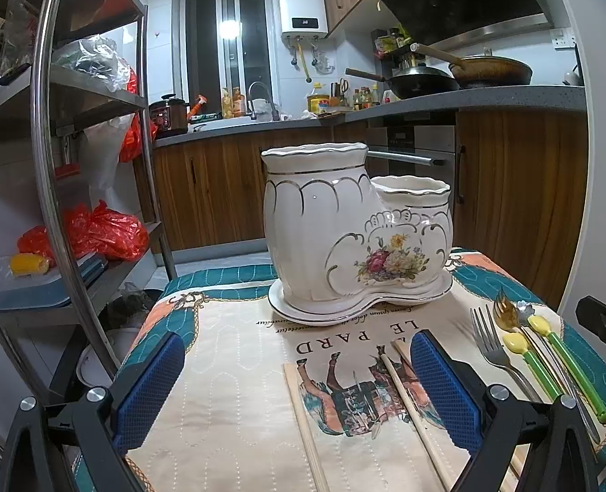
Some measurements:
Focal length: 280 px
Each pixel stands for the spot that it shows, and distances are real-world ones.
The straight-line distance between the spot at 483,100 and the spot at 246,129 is 50 inches.
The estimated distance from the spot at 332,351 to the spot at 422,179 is 7 inches.
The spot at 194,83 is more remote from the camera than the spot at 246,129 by 16 inches.
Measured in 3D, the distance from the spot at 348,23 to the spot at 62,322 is 85 inches.
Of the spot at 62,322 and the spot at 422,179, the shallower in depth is the spot at 422,179.
